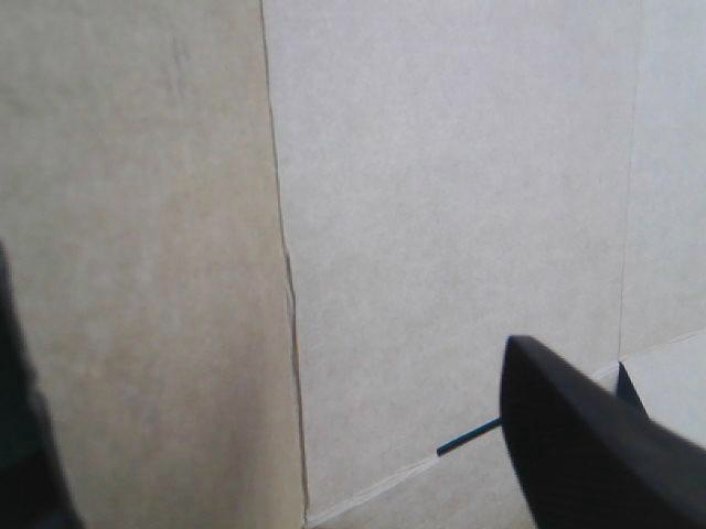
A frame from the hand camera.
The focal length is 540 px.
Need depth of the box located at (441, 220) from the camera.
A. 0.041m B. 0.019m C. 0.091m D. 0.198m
D.
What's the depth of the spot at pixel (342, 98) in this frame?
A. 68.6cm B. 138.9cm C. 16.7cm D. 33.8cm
C.
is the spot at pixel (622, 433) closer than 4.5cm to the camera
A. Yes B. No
B.
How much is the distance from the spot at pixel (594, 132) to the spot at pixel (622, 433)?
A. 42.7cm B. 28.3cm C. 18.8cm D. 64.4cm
C.
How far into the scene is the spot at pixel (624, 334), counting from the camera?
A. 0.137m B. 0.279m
B.
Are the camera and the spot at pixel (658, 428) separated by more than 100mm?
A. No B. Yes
A.
